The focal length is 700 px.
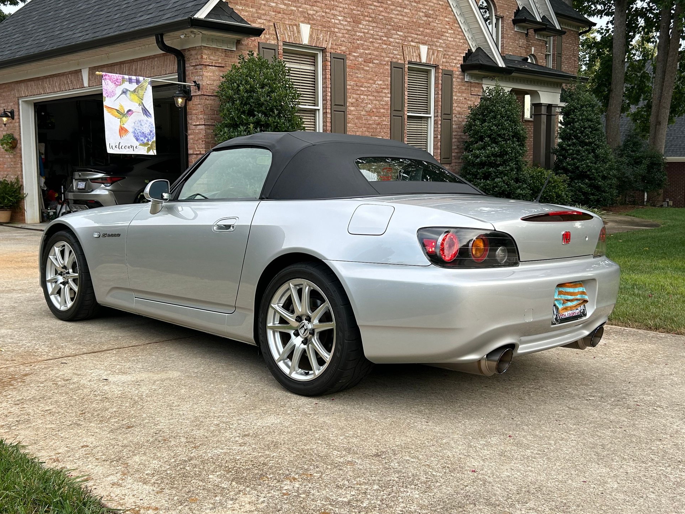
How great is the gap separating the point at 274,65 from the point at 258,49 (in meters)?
0.73

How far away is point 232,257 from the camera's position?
4182 millimetres

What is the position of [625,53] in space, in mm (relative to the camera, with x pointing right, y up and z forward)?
(13435, 9628, 33016)

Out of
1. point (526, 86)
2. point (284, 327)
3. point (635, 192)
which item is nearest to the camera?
point (284, 327)

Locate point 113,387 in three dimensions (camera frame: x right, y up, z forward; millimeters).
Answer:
(-1298, -740, 3945)

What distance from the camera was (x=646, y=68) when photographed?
43.7 metres

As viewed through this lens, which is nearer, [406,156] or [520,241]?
[520,241]

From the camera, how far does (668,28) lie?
28.1m

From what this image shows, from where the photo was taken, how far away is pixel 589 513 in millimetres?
2554

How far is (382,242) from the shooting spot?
352 cm

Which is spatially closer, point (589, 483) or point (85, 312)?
point (589, 483)

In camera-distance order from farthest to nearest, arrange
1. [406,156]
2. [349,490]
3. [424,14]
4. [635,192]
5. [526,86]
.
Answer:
[635,192], [526,86], [424,14], [406,156], [349,490]

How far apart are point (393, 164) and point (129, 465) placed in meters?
2.57

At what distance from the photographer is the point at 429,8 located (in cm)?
1514

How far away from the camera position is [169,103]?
766 inches

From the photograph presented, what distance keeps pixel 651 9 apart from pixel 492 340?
31886mm

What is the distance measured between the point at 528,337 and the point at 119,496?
2.08 meters

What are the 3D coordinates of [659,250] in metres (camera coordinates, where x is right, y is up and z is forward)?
(4.87, 0.09, 10.67)

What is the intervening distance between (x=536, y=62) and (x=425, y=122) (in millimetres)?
10439

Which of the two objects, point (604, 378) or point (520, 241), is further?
point (604, 378)

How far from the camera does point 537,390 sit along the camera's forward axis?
405 cm

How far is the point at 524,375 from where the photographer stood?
4.36m

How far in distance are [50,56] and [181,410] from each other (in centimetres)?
1185
